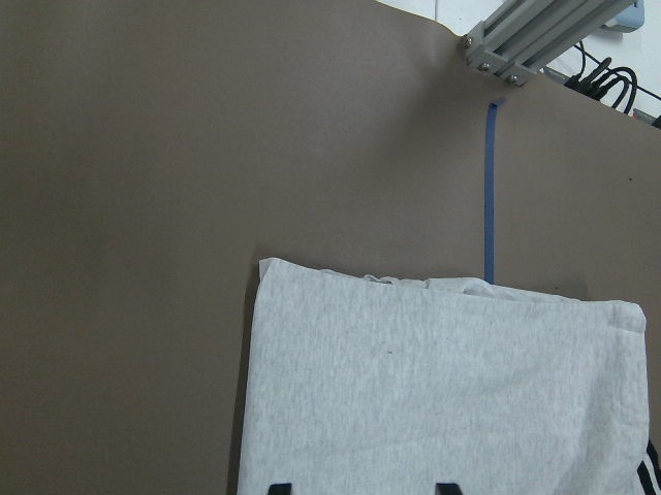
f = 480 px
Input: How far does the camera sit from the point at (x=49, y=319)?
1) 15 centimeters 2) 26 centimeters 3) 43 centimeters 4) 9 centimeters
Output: 2)
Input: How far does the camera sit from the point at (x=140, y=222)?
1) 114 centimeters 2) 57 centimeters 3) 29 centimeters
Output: 3)
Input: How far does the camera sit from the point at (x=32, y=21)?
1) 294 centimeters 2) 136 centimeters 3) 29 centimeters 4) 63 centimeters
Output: 3)
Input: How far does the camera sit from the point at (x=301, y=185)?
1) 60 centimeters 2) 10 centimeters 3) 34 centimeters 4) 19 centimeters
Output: 3)
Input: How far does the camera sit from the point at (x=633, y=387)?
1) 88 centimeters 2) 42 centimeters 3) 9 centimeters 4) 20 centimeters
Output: 2)
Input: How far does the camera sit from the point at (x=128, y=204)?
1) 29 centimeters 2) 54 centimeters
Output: 1)
